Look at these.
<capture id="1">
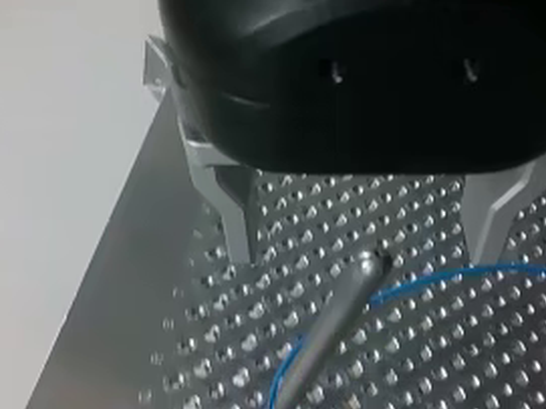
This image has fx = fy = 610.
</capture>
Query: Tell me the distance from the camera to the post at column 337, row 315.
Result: Around 0.203 m.
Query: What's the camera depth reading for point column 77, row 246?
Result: Around 0.341 m.
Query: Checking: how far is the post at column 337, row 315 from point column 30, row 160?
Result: Around 0.241 m.
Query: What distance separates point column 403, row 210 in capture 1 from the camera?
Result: Around 0.407 m.
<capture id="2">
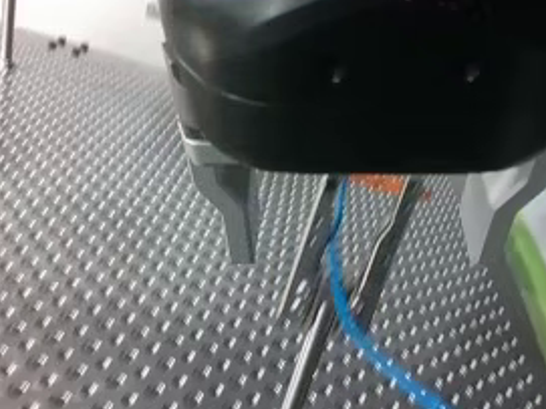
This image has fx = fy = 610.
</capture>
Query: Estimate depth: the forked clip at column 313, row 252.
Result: Around 0.204 m.
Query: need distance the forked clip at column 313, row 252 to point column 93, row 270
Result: Around 0.230 m.
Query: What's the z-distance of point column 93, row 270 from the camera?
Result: Around 0.395 m.
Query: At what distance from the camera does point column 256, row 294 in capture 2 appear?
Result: Around 0.412 m.
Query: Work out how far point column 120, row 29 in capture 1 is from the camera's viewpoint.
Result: Around 0.464 m.
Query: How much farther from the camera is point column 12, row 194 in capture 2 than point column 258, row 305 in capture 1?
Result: 0.115 m.
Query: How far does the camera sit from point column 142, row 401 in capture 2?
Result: Around 0.307 m.
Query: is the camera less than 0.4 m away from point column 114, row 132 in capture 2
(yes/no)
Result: No.
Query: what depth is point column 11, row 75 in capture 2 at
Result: Around 0.669 m.
